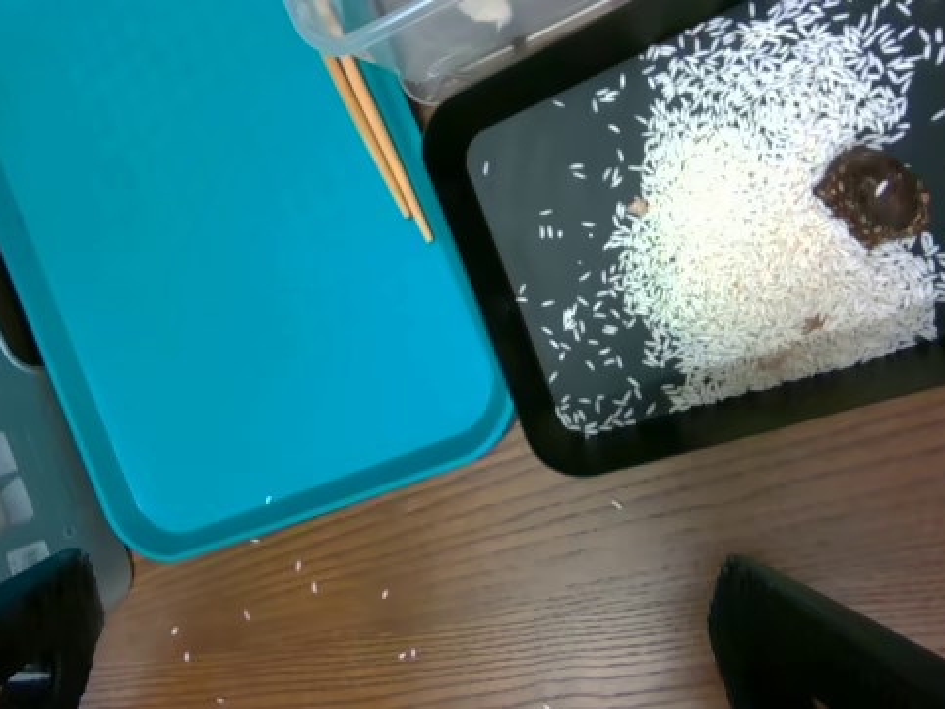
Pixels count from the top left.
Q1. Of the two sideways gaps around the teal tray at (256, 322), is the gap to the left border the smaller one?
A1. yes

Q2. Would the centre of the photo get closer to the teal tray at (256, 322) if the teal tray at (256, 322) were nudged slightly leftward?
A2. no

